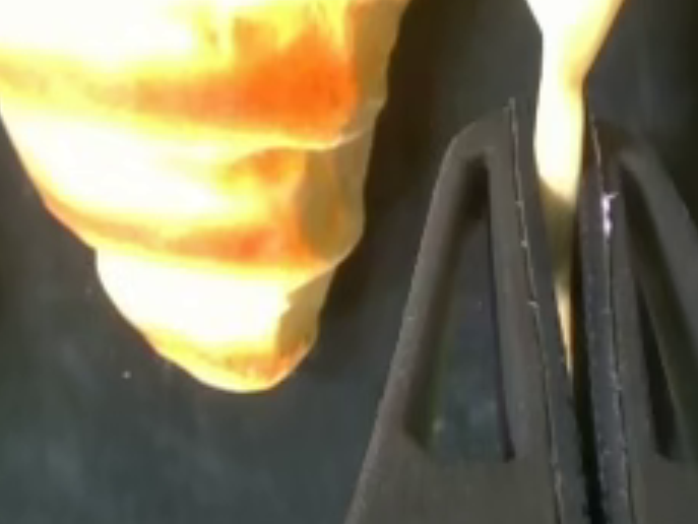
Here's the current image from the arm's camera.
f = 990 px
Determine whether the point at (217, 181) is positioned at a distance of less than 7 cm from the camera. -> no
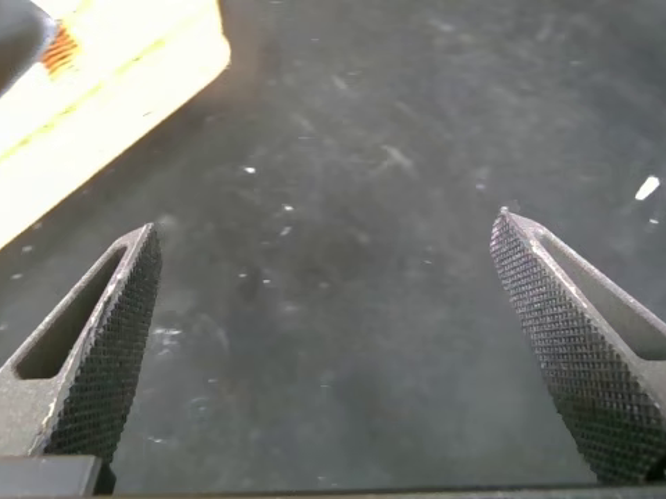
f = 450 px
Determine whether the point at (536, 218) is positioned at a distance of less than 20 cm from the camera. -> no
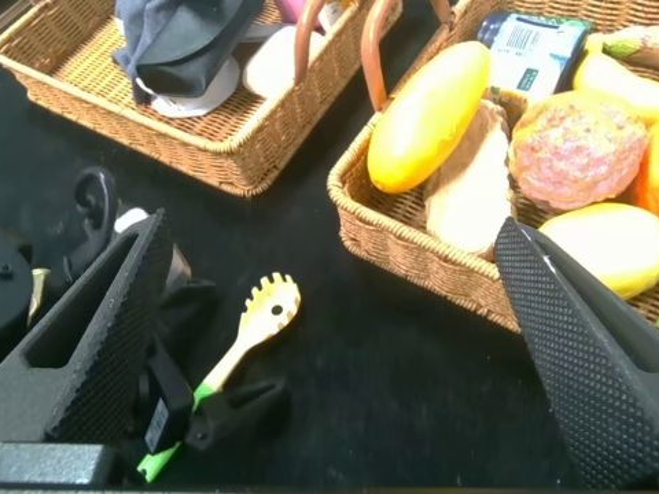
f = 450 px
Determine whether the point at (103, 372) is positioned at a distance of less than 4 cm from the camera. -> no
